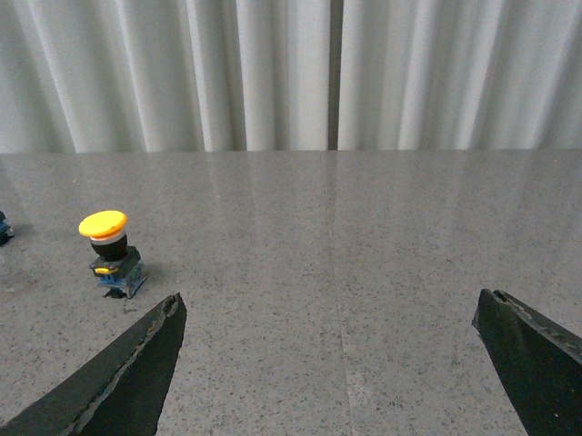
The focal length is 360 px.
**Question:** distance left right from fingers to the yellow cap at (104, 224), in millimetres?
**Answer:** Left by 169 millimetres

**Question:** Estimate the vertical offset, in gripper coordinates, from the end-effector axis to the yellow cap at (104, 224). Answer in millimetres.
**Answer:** Down by 87 millimetres

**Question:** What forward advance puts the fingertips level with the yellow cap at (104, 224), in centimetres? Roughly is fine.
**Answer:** 19 centimetres

